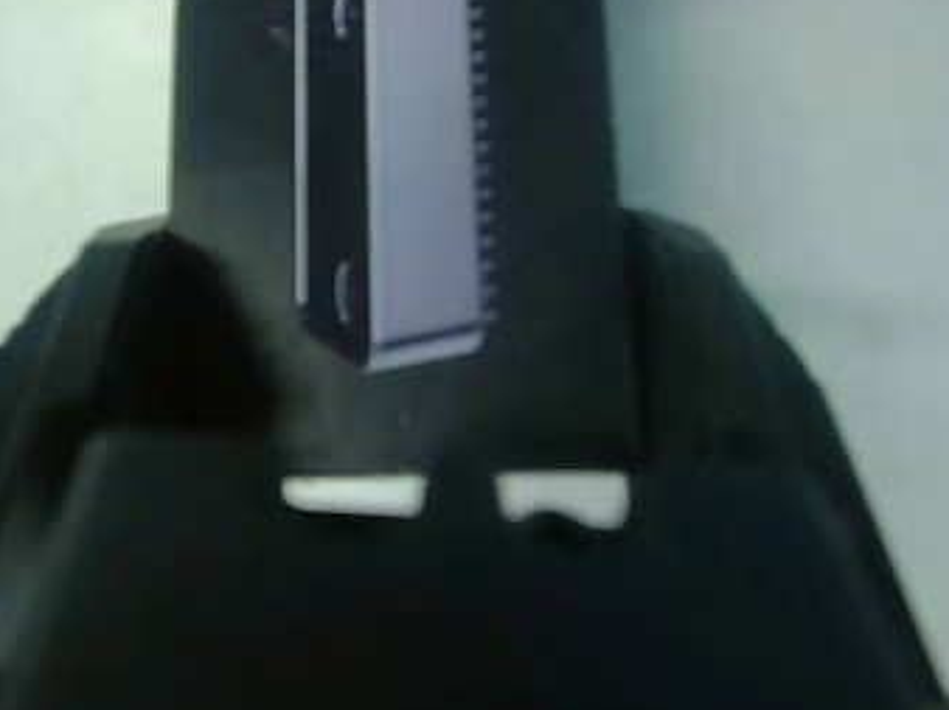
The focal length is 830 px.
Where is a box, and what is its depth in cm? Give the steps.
Position in the image: (391, 172)
Endpoints: (177, 77), (602, 42)
Span in pixels = √((602 − 177)² + (77 − 42)²) = 426 px
Physical span ≈ 5.4 cm
Depth = focal length × physical span / span in pixels = 830 × 5.4 / 426 = 10.5 cm
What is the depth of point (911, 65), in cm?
14.4
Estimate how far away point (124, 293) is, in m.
0.090
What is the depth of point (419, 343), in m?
0.097
